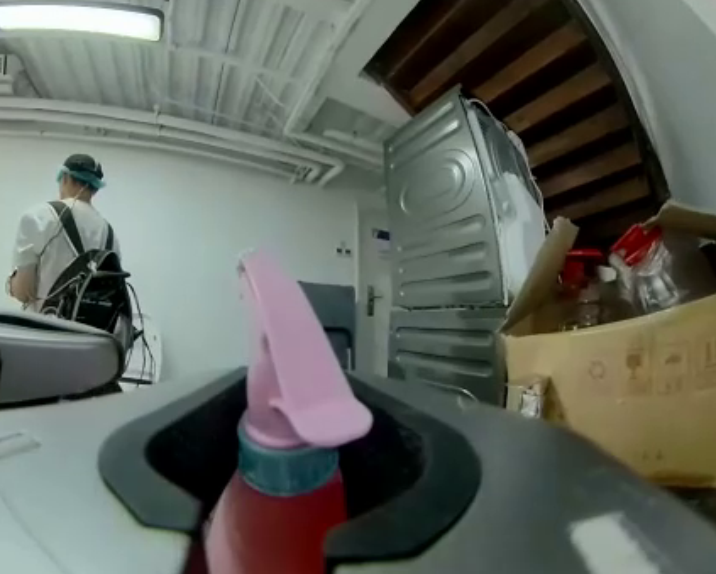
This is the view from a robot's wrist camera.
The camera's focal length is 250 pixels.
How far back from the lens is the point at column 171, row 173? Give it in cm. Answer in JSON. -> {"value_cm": 173}
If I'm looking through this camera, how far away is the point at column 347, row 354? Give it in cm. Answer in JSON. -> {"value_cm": 243}
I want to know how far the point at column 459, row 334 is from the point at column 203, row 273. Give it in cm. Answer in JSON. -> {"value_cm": 192}
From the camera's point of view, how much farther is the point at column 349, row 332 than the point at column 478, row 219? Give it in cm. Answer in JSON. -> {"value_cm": 164}
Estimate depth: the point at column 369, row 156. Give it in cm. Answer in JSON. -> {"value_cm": 222}
